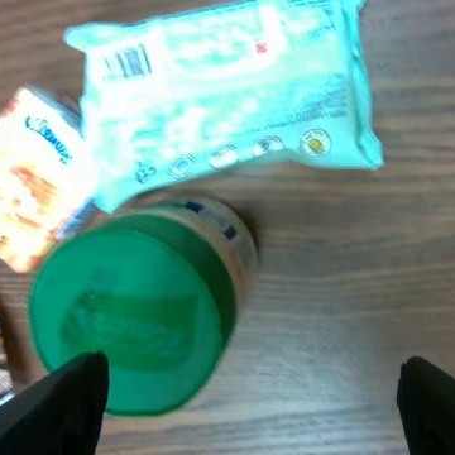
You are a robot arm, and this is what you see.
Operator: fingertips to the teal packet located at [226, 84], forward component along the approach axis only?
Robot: 104 millimeters
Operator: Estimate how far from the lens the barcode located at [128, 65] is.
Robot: 171 millimeters
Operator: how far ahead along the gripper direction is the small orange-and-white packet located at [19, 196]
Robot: 106 millimeters
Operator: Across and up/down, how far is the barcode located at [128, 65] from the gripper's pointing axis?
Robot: left by 54 millimeters / up by 61 millimeters
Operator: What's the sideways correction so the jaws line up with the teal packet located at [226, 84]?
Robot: left by 12 millimeters
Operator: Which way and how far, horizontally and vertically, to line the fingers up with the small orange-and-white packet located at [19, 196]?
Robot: left by 111 millimeters / up by 5 millimeters
